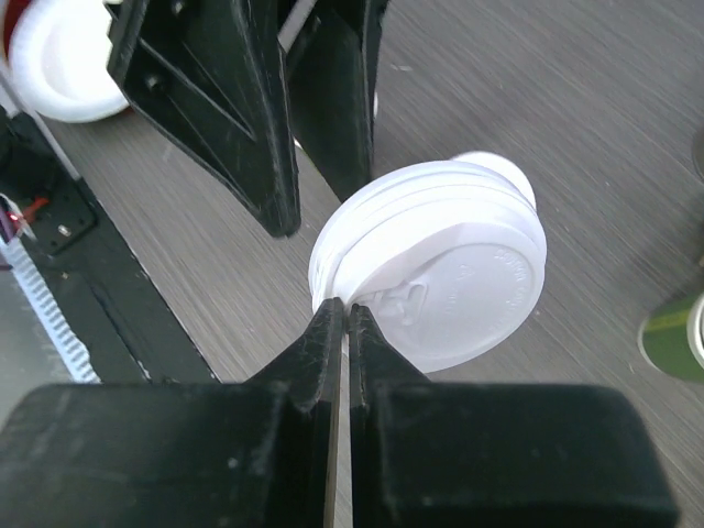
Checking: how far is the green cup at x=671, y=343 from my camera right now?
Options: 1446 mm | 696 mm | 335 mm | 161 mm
335 mm
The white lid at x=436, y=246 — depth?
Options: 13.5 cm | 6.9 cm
13.5 cm
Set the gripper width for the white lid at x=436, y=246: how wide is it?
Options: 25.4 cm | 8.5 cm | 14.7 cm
8.5 cm
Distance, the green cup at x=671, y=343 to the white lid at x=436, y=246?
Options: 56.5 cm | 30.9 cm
30.9 cm
